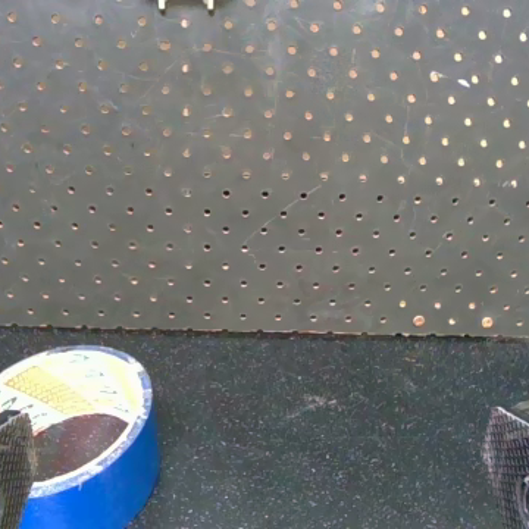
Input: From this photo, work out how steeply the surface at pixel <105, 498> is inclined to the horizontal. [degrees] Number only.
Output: 88
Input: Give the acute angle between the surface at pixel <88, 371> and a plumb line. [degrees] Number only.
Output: 1
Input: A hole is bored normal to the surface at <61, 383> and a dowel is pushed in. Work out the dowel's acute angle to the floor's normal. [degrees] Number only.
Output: 89
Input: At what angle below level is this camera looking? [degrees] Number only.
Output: 31
